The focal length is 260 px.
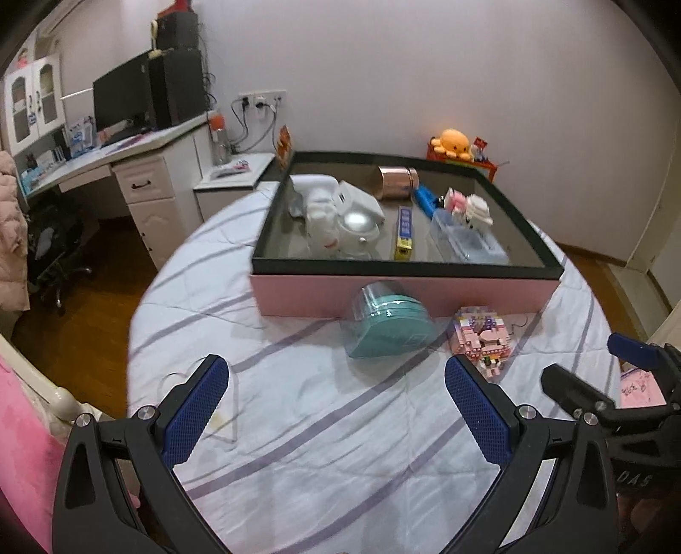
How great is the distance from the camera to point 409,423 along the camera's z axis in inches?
5.85

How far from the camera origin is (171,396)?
0.070 meters

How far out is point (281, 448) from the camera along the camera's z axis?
13.5 cm

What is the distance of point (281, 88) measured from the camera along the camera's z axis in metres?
1.008

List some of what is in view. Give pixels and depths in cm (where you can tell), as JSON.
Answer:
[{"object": "blue-yellow carton", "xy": [404, 232], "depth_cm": 25.5}, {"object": "monitor", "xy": [124, 98]}, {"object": "pink brick model", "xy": [483, 337], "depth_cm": 17.1}, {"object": "copper can", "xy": [394, 181], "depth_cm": 31.6}, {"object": "teal heart-shaped case", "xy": [390, 326], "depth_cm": 15.7}, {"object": "clear case", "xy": [466, 241]}]

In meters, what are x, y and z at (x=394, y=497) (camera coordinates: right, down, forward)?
(0.036, 0.128, 0.113)

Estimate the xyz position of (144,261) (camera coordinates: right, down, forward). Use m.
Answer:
(-1.165, -0.118, 1.299)

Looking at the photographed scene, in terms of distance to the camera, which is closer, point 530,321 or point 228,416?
point 228,416

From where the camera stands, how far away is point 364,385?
169mm

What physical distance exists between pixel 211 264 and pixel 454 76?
1370 mm

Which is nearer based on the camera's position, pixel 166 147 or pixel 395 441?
pixel 395 441

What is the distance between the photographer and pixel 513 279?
0.589 feet

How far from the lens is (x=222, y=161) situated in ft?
3.759

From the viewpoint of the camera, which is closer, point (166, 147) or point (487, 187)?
point (487, 187)

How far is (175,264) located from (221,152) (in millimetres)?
1141

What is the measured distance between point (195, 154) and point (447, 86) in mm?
1246

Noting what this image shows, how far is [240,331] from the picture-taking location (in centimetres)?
19.4

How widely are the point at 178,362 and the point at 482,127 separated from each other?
5.070ft
